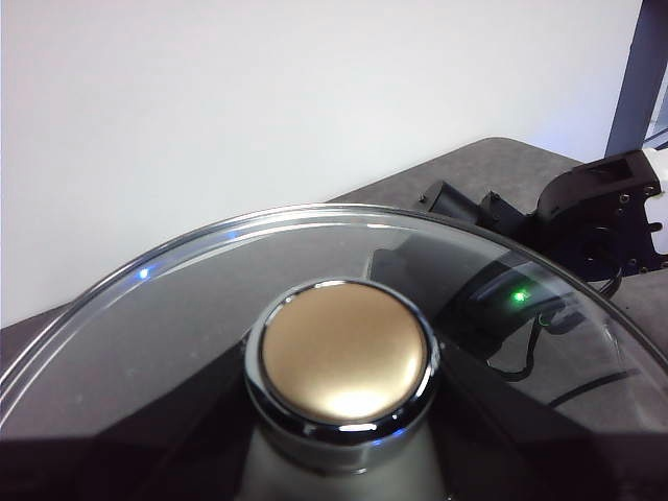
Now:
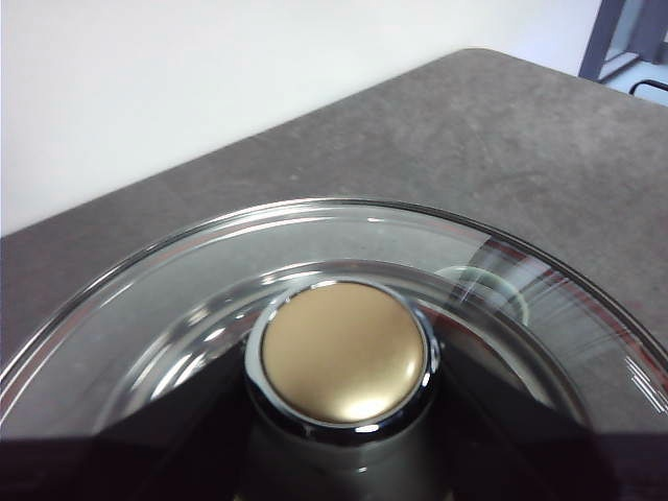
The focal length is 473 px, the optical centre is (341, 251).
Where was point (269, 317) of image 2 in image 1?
moved
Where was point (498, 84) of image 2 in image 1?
[510, 167]
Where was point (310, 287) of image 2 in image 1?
moved
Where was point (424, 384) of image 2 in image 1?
moved
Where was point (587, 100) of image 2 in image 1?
hidden
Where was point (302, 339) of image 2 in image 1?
moved
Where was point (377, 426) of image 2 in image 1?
moved
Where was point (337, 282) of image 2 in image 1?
moved
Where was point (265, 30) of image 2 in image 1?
[325, 133]
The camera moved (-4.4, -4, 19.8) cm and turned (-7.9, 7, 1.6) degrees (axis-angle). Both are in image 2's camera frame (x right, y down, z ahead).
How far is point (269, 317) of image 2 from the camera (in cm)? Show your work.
In image 1: it moved, so can't triangulate
Estimated depth: about 11.0 cm
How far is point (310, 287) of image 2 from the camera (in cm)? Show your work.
In image 1: it moved, so can't triangulate
Estimated depth: about 11.5 cm
